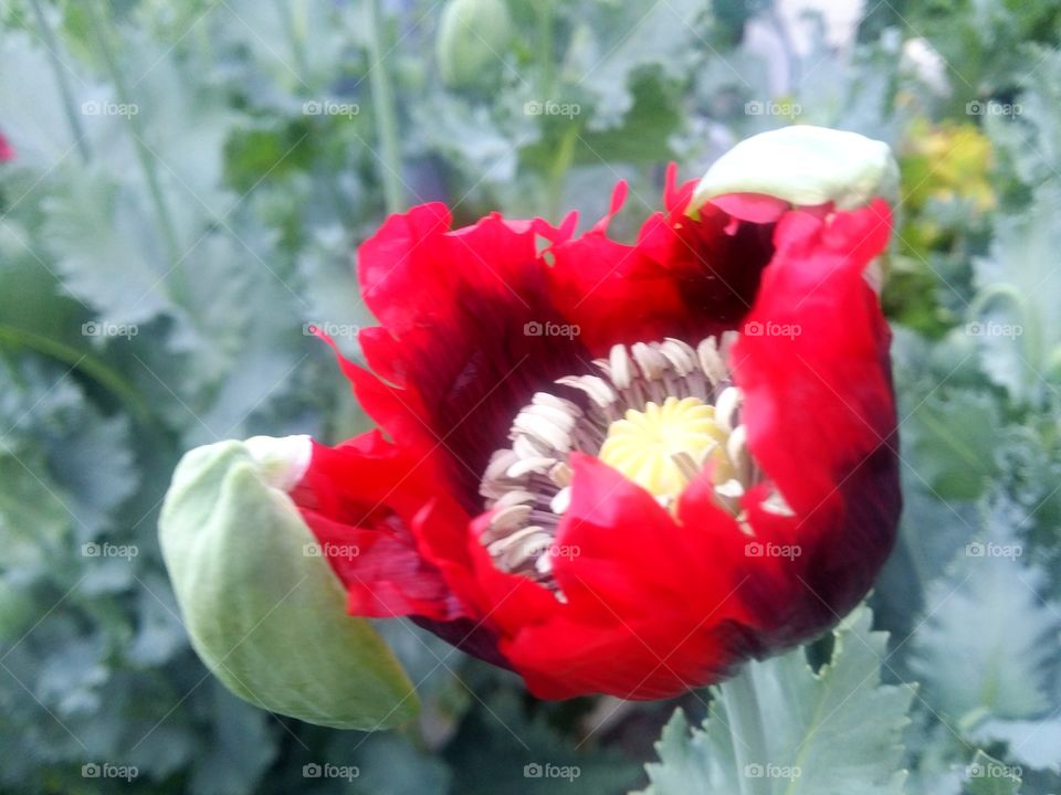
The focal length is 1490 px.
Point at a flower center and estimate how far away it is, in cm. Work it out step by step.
Position in the image: (626, 435)
Opposite edges: (480, 539), (736, 387)
Apparent size = sqrt((736 - 480)**2 + (539 - 387)**2) = 298 px
True size ~ 2.9 cm
Depth = focal length * true size / apparent size = 1490 * 2.9 / 298 = 14.5 cm
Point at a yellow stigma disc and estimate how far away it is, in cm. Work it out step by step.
Position in the image: (663, 444)
Opposite edges: (603, 462), (721, 428)
Apparent size = sqrt((721 - 603)**2 + (462 - 428)**2) = 123 px
True size ~ 1.1 cm
Depth = focal length * true size / apparent size = 1490 * 1.1 / 123 = 13.3 cm
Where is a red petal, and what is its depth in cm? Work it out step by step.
Position in the image: (822, 414)
Opposite edges: (819, 219), (822, 626)
Apparent size = sqrt((822 - 819)**2 + (626 - 219)**2) = 407 px
True size ~ 3.1 cm
Depth = focal length * true size / apparent size = 1490 * 3.1 / 407 = 11.3 cm
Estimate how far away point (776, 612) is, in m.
0.115
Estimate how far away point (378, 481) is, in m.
0.128
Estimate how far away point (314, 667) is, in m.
0.123
